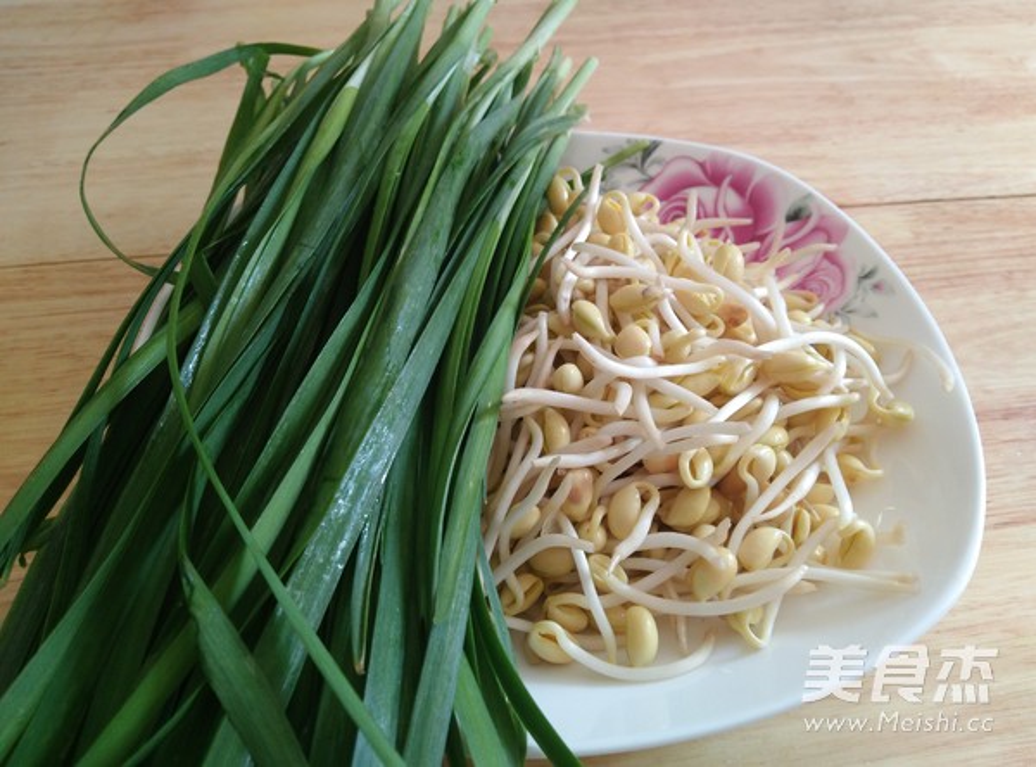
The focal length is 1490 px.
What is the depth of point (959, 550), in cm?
49.0
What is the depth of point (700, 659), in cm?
48.3
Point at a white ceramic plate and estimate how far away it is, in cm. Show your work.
Pixel: (902, 496)
Endpoints: (767, 714), (834, 206)
Size in the image = sqrt((834 - 767)^2 + (714 - 206)^2) = 512 px
Real size ≈ 17.2 cm
Depth = focal length * real size / size in the image = 1490 * 17.2 / 512 = 50.1 cm
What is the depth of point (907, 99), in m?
0.746
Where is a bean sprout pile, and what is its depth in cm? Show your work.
Pixel: (674, 437)
Endpoints: (663, 676), (691, 196)
Size in the image = sqrt((691 - 663)^2 + (676 - 196)^2) = 481 px
Real size ≈ 16.5 cm
Depth = focal length * real size / size in the image = 1490 * 16.5 / 481 = 51.1 cm
